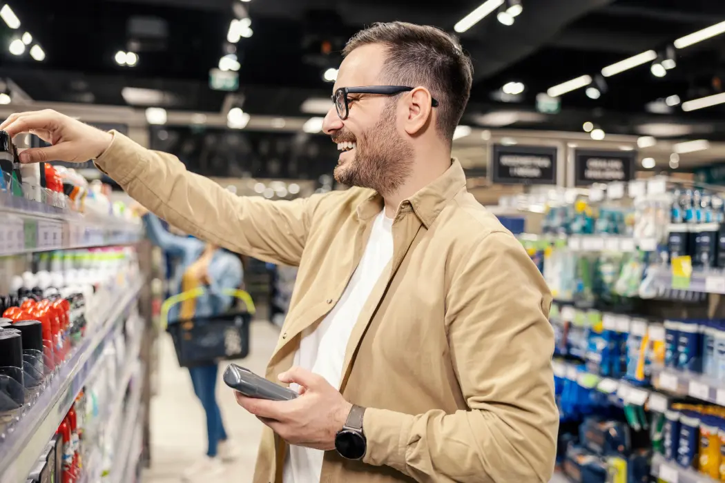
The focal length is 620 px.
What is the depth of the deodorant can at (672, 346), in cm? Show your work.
Edge pixels: (671, 320), (671, 367)
True span: about 23.2 cm
Span in the image = 367 - 320 = 47 px
Depth = focal length * true span / span in the image = 620 * 23.2 / 47 = 306.0 cm
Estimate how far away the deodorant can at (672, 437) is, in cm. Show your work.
Edge pixels: (672, 409), (669, 459)
True span: about 24.7 cm
Span in the image = sqrt((672 - 669)^2 + (459 - 409)^2) = 50 px
Depth = focal length * true span / span in the image = 620 * 24.7 / 50 = 306.3 cm
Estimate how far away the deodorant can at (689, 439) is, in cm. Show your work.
Edge pixels: (690, 411), (686, 467)
True span: about 26.4 cm
Span in the image = sqrt((690 - 686)^2 + (467 - 411)^2) = 56 px
Depth = focal length * true span / span in the image = 620 * 26.4 / 56 = 292.3 cm
